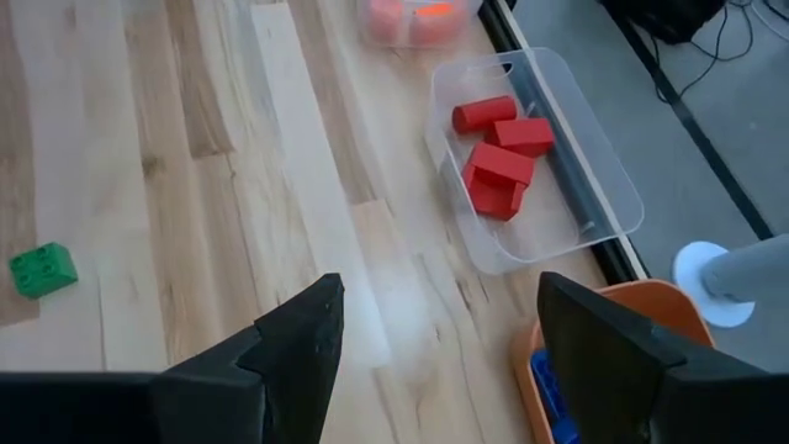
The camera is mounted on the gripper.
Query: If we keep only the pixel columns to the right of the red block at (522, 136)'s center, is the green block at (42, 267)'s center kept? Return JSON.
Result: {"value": "no"}
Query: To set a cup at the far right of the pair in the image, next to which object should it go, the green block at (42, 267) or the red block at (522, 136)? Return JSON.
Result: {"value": "the red block"}
